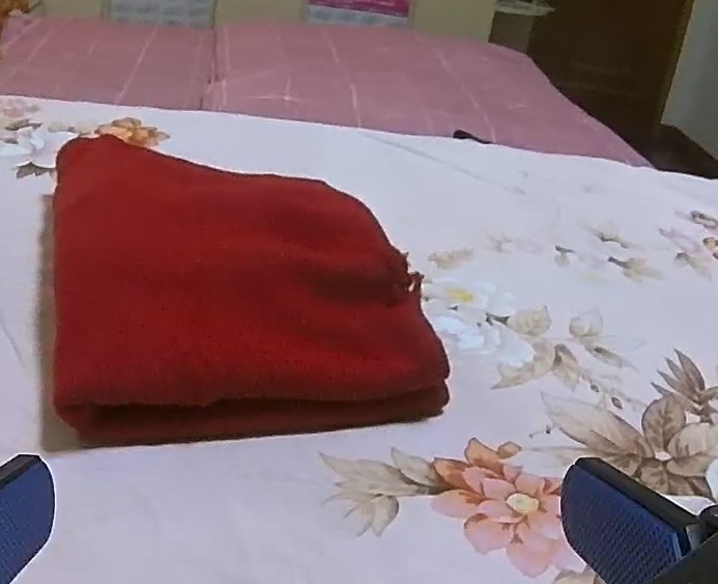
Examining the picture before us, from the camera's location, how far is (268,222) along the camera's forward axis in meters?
0.496

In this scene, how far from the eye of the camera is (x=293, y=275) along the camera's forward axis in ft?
1.489

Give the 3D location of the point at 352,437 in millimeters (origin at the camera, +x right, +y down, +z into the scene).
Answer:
(-3, 80, 426)

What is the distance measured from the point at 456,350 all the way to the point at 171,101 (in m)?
1.257

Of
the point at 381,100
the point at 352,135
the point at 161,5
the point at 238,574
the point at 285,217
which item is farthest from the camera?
the point at 161,5

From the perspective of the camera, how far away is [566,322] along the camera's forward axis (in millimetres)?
562

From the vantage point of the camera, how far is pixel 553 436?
0.451m

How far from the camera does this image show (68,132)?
27.34 inches

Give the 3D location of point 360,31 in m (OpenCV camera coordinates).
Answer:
(0.009, -0.757, 2.186)

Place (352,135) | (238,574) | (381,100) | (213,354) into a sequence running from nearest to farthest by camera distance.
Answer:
1. (238,574)
2. (213,354)
3. (352,135)
4. (381,100)

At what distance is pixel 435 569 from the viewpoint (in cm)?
35.4

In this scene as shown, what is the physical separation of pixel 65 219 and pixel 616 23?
3.390 m

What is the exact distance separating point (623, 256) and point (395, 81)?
1.196 metres

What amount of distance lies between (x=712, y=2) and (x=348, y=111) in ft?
8.675

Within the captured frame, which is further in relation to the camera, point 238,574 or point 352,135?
point 352,135

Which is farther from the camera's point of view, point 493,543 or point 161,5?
point 161,5

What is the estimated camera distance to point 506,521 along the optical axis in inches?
15.31

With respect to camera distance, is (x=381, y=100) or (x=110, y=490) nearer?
(x=110, y=490)

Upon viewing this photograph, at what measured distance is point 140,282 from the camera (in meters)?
0.422

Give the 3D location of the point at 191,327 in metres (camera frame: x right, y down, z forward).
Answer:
(-0.088, 0.019, 0.405)

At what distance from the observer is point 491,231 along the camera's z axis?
2.190 feet

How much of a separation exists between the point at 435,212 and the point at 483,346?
0.195 meters

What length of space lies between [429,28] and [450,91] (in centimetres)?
117.1
